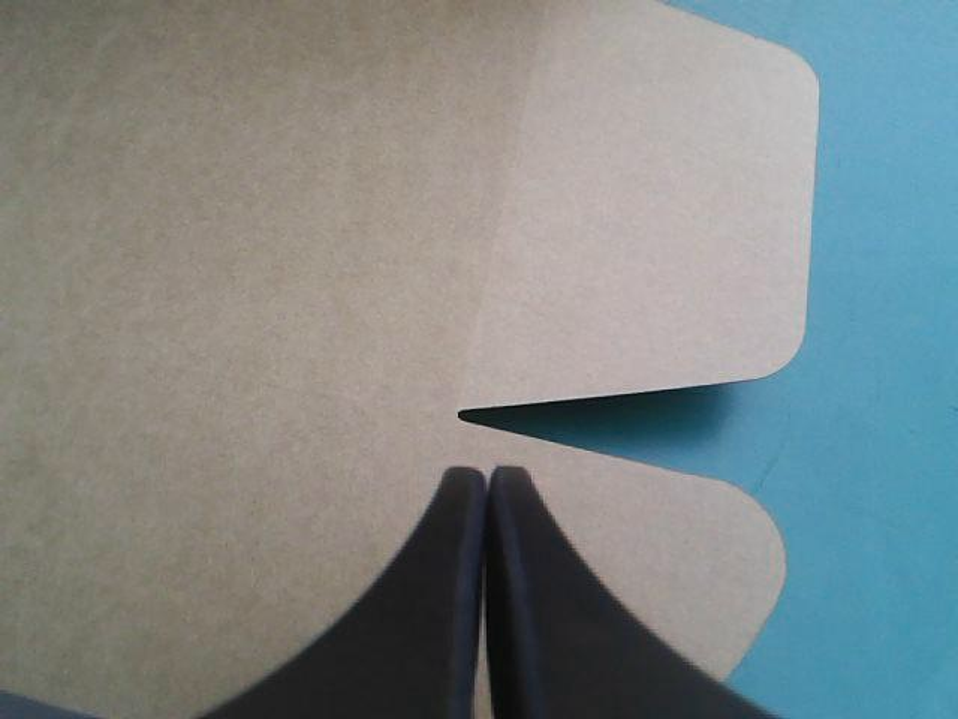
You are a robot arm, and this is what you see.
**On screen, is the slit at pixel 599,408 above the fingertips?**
yes

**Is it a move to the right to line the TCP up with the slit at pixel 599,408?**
yes

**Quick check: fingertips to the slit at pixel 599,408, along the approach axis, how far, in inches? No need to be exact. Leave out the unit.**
4

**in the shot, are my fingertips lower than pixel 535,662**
no

